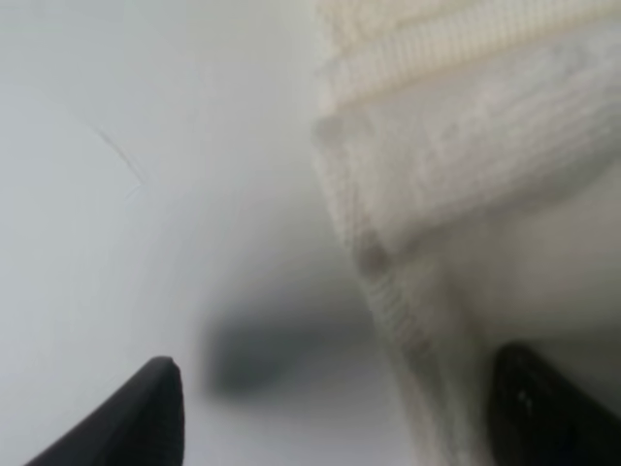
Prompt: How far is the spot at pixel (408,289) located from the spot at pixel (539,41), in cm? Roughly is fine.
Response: 5 cm

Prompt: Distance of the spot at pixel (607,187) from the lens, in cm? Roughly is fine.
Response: Its depth is about 10 cm.

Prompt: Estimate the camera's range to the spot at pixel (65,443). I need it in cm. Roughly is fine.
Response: The camera is 8 cm from the spot at pixel (65,443).

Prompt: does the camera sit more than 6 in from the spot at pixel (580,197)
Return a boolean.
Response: false

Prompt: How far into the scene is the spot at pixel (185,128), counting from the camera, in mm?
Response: 99 mm, roughly.

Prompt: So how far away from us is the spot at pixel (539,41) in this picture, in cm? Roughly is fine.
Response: The spot at pixel (539,41) sits about 9 cm away.

